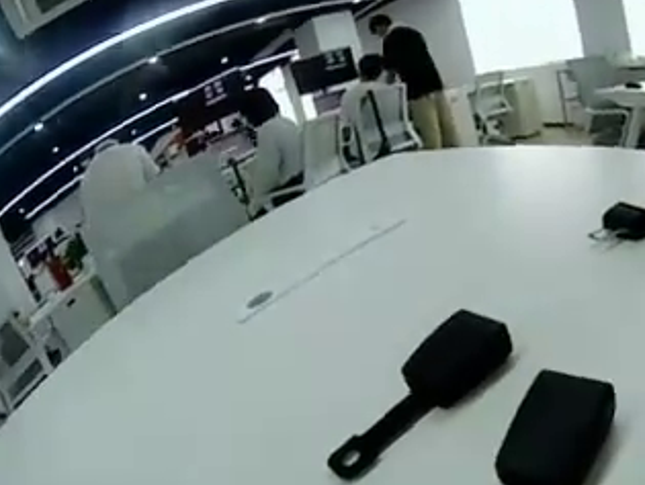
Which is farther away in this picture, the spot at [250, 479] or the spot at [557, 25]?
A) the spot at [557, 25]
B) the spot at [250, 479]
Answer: A
